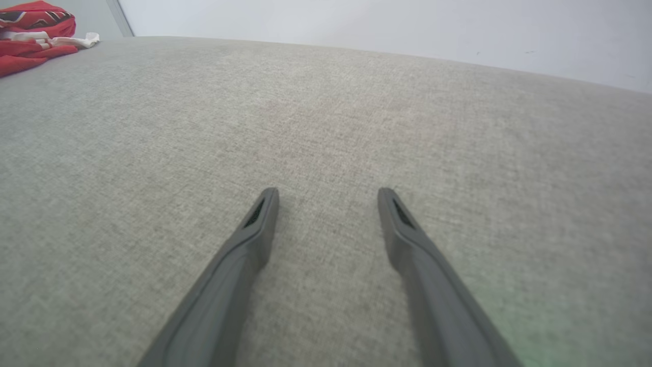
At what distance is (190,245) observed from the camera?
3.55 inches

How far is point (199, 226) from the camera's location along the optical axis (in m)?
0.096

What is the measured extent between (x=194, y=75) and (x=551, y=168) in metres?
0.258

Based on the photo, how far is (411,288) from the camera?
0.073 meters

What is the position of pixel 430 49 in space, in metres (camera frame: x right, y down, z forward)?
(0.182, -0.226, 0.420)

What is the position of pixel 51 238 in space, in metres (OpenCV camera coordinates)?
(-0.112, 0.024, 0.095)

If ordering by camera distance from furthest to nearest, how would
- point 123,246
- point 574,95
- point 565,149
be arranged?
point 574,95
point 565,149
point 123,246

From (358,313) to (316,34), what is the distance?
1.756 feet

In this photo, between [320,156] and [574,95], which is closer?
[320,156]

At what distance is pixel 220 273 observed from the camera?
6.9 centimetres

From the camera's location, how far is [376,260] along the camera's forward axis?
8.5 cm

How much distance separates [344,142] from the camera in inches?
5.13

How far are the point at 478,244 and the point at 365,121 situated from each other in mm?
89

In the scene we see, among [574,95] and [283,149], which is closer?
[283,149]

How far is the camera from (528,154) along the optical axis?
0.118m

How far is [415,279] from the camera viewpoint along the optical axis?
0.228 ft

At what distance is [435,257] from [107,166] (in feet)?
0.509

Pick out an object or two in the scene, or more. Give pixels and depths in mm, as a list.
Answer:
- pale wall [408,30]: 418 mm
